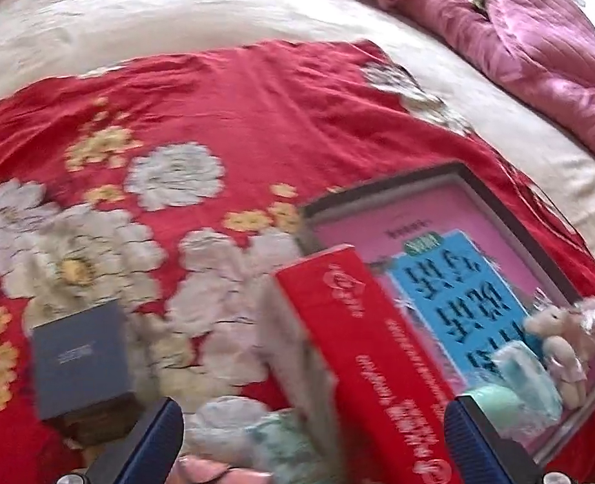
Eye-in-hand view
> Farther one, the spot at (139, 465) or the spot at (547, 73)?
the spot at (547, 73)
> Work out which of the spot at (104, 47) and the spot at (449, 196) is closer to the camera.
the spot at (449, 196)
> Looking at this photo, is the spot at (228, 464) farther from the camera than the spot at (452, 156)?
nope
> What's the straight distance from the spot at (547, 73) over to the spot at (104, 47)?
0.872 metres
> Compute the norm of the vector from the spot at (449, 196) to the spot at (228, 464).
0.369 metres
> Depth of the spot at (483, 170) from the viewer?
0.478 metres
